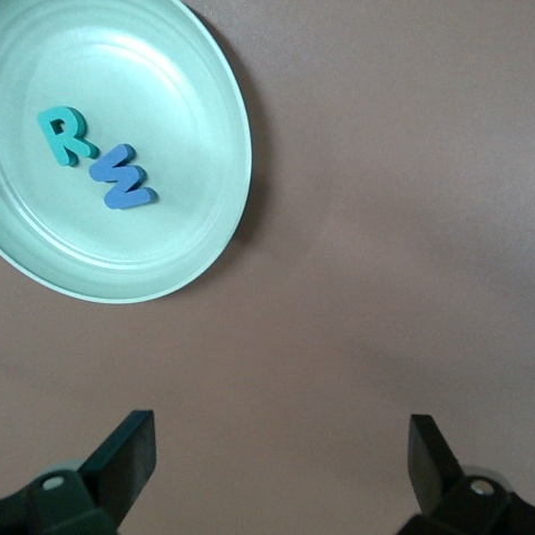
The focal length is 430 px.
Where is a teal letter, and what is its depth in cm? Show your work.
Pixel: (62, 123)
Opposite edges: (49, 143), (84, 127)
Apparent size = √((84 − 49)² + (143 − 127)²) = 38 px
True size ≈ 2.5 cm
Depth = focal length × true size / apparent size = 430 × 2.5 / 38 = 28.3 cm
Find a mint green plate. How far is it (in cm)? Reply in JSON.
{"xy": [136, 64], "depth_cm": 25.8}
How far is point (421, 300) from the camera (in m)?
0.30
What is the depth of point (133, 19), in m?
0.25
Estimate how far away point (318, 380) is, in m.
0.33
